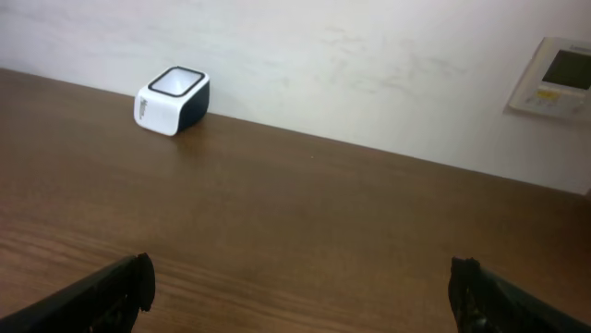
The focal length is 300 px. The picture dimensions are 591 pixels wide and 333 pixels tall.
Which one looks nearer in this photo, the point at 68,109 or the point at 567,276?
the point at 567,276

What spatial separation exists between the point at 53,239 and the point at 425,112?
0.605 metres

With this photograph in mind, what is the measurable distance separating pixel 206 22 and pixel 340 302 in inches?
20.56

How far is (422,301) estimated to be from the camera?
30.9 centimetres

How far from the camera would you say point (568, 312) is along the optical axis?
1.100 ft

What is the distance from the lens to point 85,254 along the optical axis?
0.929 feet

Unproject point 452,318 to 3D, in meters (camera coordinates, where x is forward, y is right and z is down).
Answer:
(0.297, 0.159, 0.153)

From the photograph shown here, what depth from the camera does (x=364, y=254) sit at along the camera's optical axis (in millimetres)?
353

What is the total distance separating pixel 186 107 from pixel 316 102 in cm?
24.7

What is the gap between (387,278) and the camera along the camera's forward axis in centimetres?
32.7

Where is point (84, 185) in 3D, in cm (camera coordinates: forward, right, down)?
(37.0, -25.9, 2.5)

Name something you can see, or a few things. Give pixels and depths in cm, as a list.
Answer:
- wall panel (554, 79): 53.1 cm

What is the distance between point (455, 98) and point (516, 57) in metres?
0.114

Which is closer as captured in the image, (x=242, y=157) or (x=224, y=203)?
(x=224, y=203)

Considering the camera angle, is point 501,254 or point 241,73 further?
point 241,73

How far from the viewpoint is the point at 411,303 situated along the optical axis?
0.999 feet

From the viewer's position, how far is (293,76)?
0.585 meters

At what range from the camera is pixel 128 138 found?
48.8 cm
